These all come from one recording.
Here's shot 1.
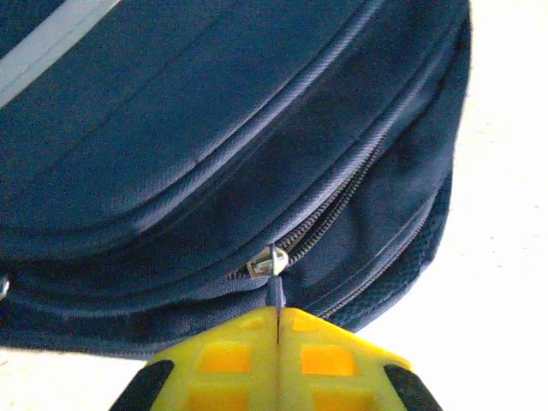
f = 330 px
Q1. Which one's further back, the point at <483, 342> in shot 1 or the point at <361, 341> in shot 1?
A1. point at <483, 342> in shot 1

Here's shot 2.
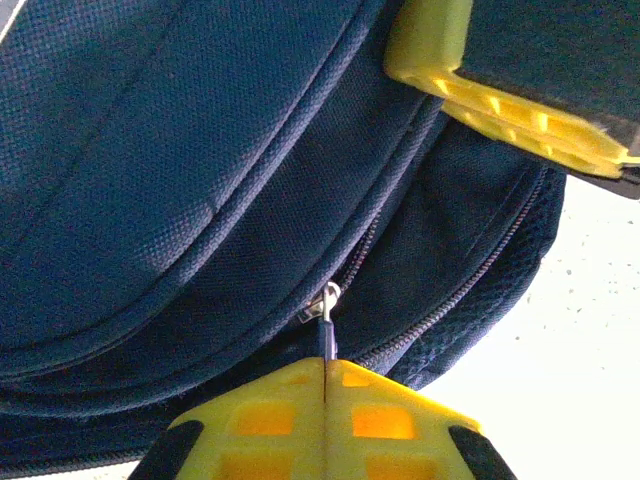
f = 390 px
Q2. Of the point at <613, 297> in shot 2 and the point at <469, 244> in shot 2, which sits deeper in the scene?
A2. point at <613, 297> in shot 2

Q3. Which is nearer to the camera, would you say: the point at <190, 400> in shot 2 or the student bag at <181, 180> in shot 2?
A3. student bag at <181, 180> in shot 2

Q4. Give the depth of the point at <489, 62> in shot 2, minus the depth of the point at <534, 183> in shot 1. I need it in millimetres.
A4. -190

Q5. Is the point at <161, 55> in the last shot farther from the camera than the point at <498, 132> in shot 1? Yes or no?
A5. no

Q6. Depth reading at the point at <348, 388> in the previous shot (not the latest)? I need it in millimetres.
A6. 57

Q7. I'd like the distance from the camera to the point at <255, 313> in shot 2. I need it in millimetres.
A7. 103

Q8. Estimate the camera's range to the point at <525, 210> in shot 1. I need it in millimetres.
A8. 254

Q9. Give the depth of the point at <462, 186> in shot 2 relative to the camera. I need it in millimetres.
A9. 132

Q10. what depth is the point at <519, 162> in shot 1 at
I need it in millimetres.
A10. 258

